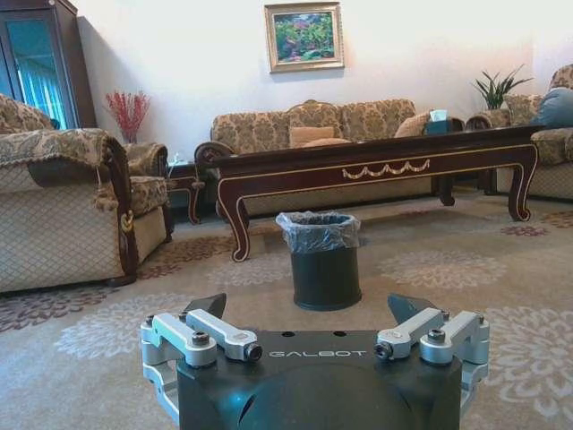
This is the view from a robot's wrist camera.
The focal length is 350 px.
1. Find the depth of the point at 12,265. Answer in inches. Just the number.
56.6
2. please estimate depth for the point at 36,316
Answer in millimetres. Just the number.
1285
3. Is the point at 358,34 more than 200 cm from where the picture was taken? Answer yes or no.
yes
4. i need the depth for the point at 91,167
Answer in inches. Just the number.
51.4
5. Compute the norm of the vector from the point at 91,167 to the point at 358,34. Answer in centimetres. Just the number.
332.9
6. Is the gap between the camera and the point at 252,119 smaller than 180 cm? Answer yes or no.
no
